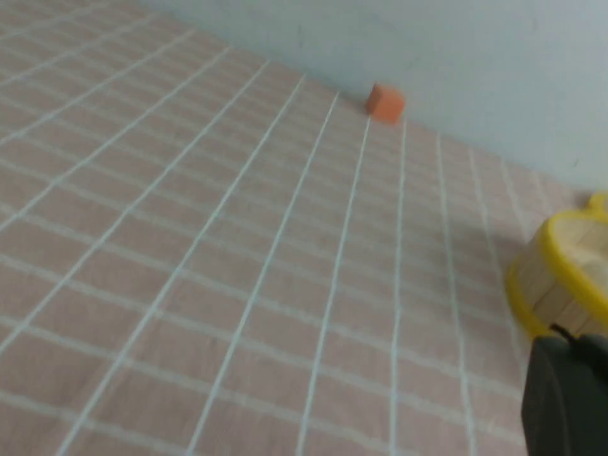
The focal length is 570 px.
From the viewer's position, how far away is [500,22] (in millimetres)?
702

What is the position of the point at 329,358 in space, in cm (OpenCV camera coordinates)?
(1.5, 7.6, 33.3)

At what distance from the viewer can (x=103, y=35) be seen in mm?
591

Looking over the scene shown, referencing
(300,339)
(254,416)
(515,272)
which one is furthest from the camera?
(515,272)

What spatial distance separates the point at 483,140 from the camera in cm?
78.1

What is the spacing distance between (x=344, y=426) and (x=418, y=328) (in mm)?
112

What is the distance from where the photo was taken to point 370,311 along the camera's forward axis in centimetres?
38.2

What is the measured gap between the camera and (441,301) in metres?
0.424

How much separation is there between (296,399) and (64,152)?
238mm

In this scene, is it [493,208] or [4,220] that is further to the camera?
[493,208]

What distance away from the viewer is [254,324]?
13.15 inches

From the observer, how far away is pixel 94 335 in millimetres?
291

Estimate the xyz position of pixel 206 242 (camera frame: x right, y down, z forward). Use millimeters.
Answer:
(-64, 9, 382)

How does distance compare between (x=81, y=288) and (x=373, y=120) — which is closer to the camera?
(x=81, y=288)

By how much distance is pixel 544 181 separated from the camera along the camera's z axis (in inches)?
29.91

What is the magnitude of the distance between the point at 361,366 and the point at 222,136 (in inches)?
10.31

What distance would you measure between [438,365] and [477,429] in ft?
0.157

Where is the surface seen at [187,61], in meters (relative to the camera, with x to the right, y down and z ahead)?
(-0.122, -0.176, 0.618)

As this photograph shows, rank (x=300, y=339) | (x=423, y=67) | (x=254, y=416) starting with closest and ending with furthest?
(x=254, y=416) → (x=300, y=339) → (x=423, y=67)

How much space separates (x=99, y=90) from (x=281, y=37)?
30.3cm

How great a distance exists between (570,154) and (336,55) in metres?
0.354

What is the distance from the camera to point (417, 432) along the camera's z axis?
308 mm

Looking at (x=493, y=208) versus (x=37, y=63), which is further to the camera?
(x=493, y=208)
